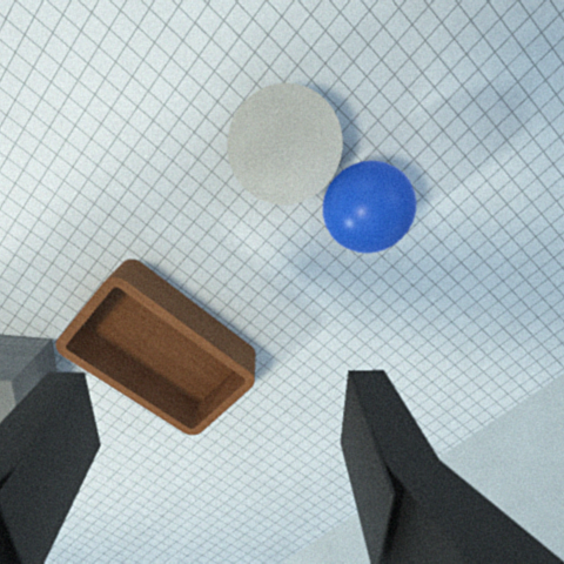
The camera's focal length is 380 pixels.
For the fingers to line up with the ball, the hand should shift 2.2 inches to the right.
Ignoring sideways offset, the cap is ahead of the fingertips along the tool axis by 4.0 inches.
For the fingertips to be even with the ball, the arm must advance 3.3 inches.
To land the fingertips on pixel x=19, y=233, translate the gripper 4.8 inches to the left, 0.3 inches up and 5.1 inches forward.
